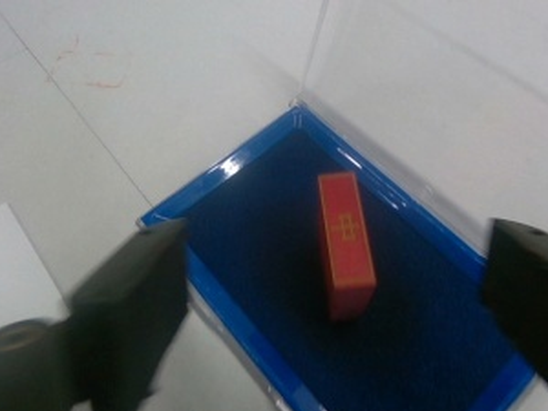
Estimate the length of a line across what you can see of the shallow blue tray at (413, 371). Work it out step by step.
True size ≈ 8.0 cm
Opposite edges: (258, 367), (442, 226)
Size in the image = √((442 - 258)² + (367 - 226)²) = 232 px
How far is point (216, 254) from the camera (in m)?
0.145
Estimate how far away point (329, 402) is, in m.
0.122
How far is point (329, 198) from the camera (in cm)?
10.7
